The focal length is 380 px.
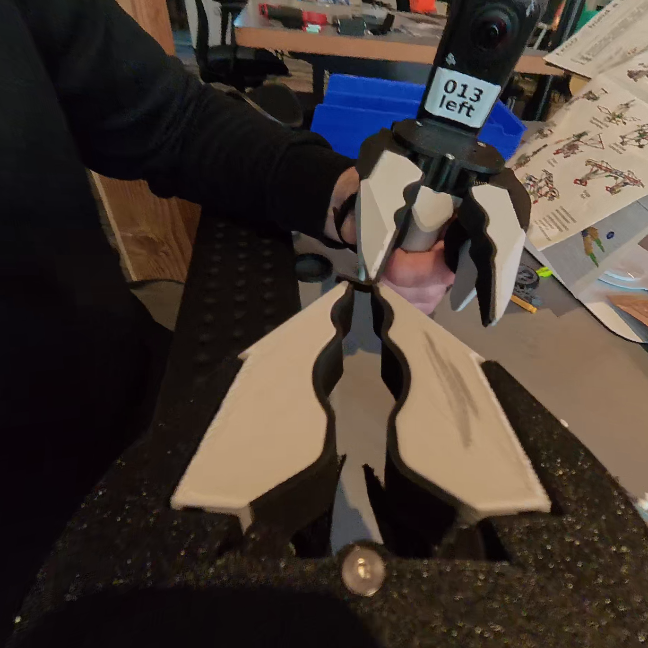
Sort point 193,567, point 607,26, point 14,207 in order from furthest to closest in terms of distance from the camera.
point 607,26
point 14,207
point 193,567

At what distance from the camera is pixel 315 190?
1.158 feet

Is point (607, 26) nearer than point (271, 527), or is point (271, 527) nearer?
point (271, 527)

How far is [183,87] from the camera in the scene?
37.6 centimetres

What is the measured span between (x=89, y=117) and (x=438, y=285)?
1.061 feet

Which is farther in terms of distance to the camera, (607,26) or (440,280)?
(607,26)

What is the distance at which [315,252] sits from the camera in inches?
16.89

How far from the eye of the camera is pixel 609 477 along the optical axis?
0.205 feet

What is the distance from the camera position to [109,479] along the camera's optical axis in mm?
72

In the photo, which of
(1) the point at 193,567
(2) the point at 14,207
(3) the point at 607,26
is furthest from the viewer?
(3) the point at 607,26

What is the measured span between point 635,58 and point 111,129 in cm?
49.9

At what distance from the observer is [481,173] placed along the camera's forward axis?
21.8 cm

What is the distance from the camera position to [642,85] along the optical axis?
1.030 feet

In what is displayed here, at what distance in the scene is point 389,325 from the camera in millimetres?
111

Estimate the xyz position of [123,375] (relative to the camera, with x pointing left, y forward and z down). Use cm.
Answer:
(14.5, 30.2, 3.8)

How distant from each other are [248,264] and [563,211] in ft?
0.91

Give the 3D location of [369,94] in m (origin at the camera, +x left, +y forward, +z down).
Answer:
(-0.086, 0.659, -0.398)

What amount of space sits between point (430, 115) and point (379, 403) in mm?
201

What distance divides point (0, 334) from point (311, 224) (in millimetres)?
237

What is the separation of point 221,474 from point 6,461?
21.9 cm

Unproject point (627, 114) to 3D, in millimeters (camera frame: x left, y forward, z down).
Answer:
(-266, 303, -183)

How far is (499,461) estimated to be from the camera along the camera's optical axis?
0.07 metres
